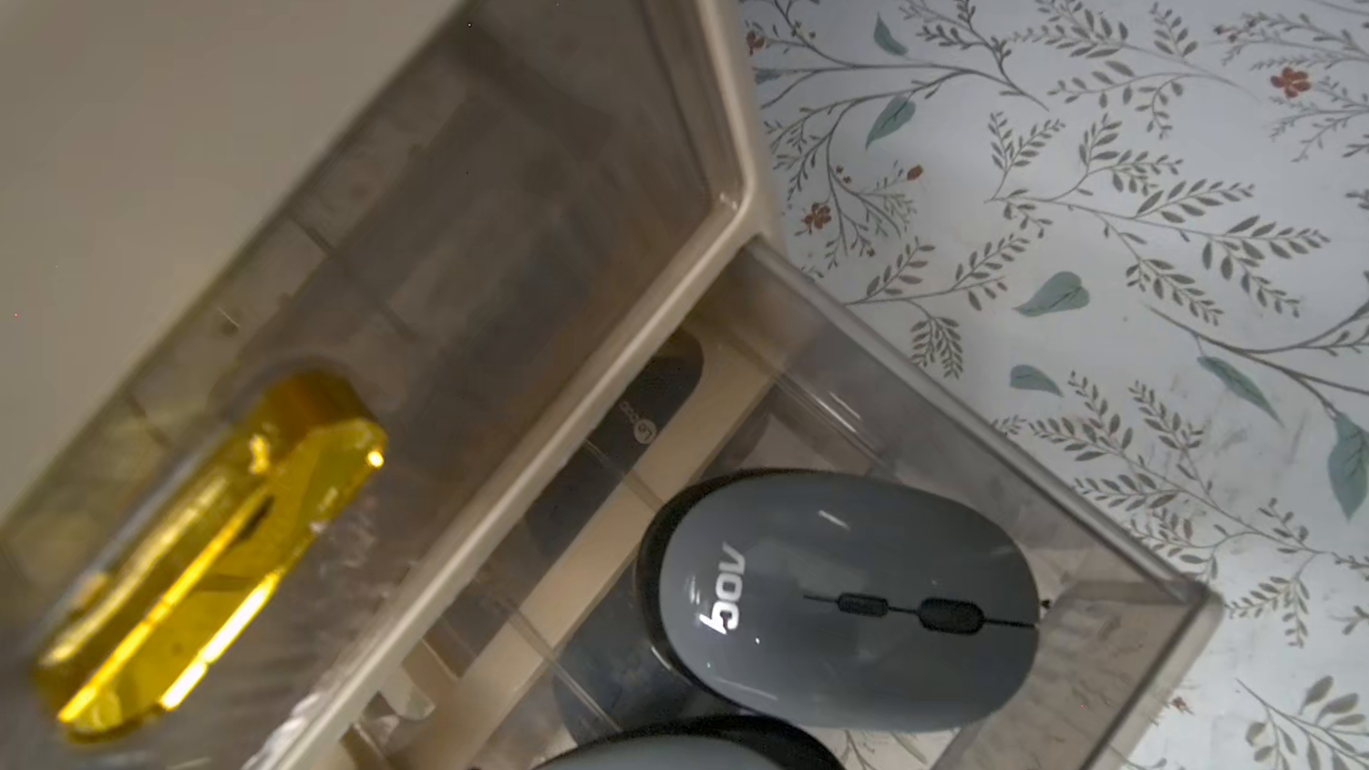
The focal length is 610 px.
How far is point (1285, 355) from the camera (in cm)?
26.0
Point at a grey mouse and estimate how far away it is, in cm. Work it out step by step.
Pixel: (838, 598)
Edges: (638, 584), (1037, 617)
Size in the image = √((1037 − 638)² + (617 − 584)²) = 400 px
Actual size ≈ 10.3 cm
Distance = focal length × actual size / size in the image = 610 × 10.3 / 400 = 15.7 cm
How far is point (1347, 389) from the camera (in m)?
0.25
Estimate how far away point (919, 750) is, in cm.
25.2
